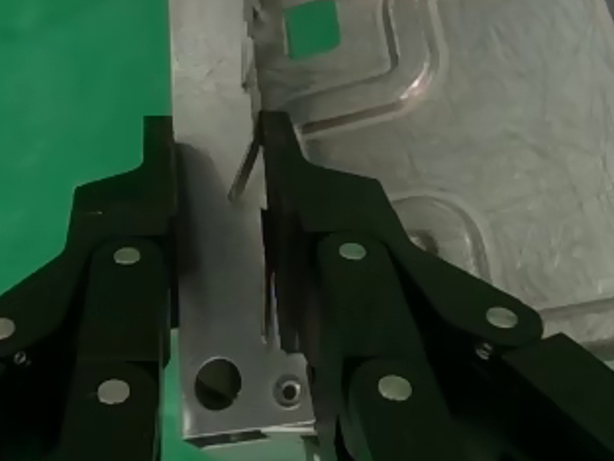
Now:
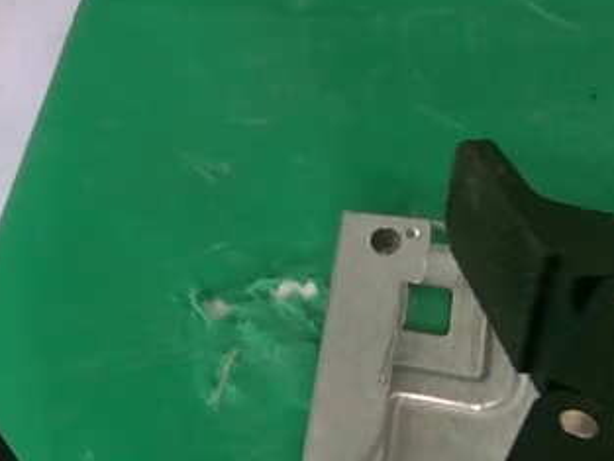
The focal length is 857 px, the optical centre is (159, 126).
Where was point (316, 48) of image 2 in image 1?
[62, 59]
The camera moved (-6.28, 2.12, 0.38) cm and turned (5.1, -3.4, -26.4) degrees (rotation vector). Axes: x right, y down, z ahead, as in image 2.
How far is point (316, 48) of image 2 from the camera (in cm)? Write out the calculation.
In image 1: (62, 59)
Lens distortion: small
Corrected for the turn = (62, 59) rotated by (-5.1, 3.4, 26.4) degrees = (134, 109)
Disparity in x = 134 − 316 = -182 px
Pixels from centre = 134 − 159 = -25 px
Depth = (focal length × move right − pixels from centre × move ahead) ÷ disparity = (857 × (-6.28) − (-25) × 0.38) ÷ (-182) = (-5381.96 − (-9.5)) ÷ (-182) = -5372.46 ÷ (-182) = 29.5 cm
